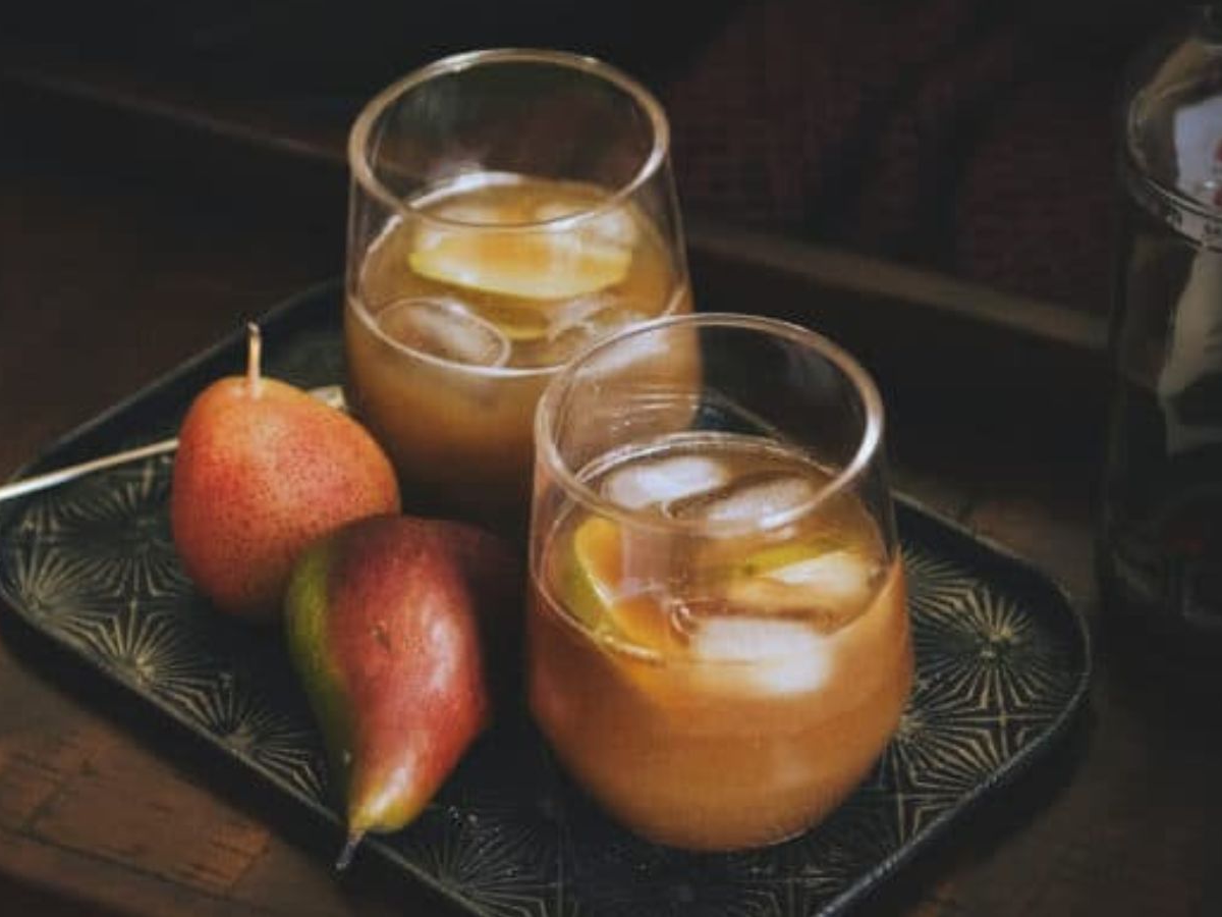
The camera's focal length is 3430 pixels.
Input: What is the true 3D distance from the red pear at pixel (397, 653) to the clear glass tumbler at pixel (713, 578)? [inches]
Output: Looks like 3.2 inches.
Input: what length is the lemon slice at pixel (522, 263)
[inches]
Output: Looks like 2.1 inches.
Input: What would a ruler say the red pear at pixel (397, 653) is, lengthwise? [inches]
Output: It's 3.1 inches long.
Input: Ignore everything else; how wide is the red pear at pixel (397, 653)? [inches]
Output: About 1.7 inches across.
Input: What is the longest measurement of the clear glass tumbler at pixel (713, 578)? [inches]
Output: Probably 4.5 inches.
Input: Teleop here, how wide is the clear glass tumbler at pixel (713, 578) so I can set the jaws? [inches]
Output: It measures about 3.1 inches.
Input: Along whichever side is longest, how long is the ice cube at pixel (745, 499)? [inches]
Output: Around 1.3 inches long.
